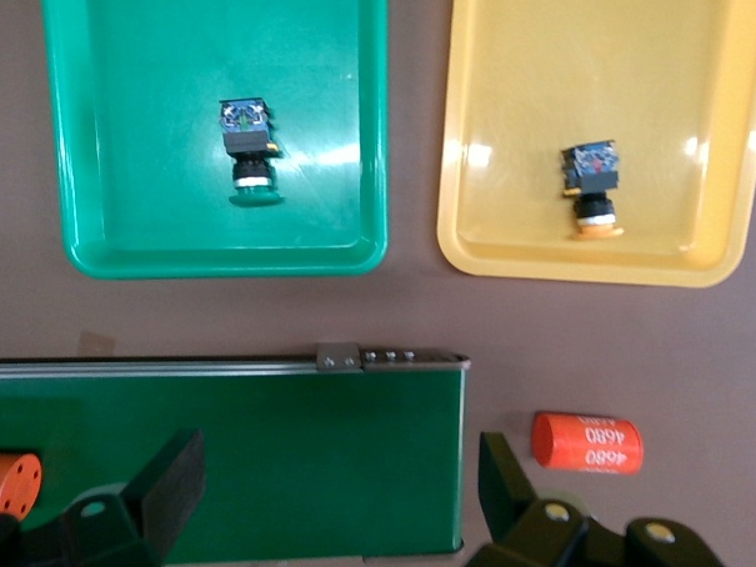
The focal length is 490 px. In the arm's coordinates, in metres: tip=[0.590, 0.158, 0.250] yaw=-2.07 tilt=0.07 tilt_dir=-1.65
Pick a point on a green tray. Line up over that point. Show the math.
Green tray: at (151, 45)
Going straight down, the gripper lands at: (344, 312)
Error right in the picture ≈ -0.149 m
Error up in the picture ≈ 0.219 m
Picture right, in the arm's axes = (cos(yaw), sin(yaw)) = (cos(-2.07), sin(-2.07)) = (-0.479, -0.878)
Picture up, in the arm's axes = (-sin(yaw), cos(yaw)) = (0.878, -0.479)
Move = error right * picture right + error up * picture up = -0.149 * (-0.479, -0.878) + 0.219 * (0.878, -0.479) = (0.264, 0.026) m
New position = tip + move = (0.590, 0.158) + (0.264, 0.026) = (0.854, 0.184) m
Distance to move = sqrt(0.264^2 + 0.026^2) = 0.265 m
Lined up before moving (within 0.02 m)? 0.265 >= 0.02, so no
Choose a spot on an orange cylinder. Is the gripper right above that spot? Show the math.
Orange cylinder: at (576, 442)
Going straight down, the gripper lands at: (344, 312)
Error right in the picture ≈ 0.196 m
Error up in the picture ≈ -0.112 m
Picture right, in the arm's axes = (cos(yaw), sin(yaw)) = (cos(-2.07), sin(-2.07)) = (-0.479, -0.878)
Picture up, in the arm's axes = (-sin(yaw), cos(yaw)) = (0.878, -0.479)
Move = error right * picture right + error up * picture up = 0.196 * (-0.479, -0.878) + (-0.112) * (0.878, -0.479) = (-0.192, -0.118) m
New position = tip + move = (0.590, 0.158) + (-0.192, -0.118) = (0.398, 0.040) m
Distance to move = sqrt((-0.192)^2 + (-0.118)^2) = 0.225 m
Lined up (within 0.02 m)? 0.225 >= 0.02, so no
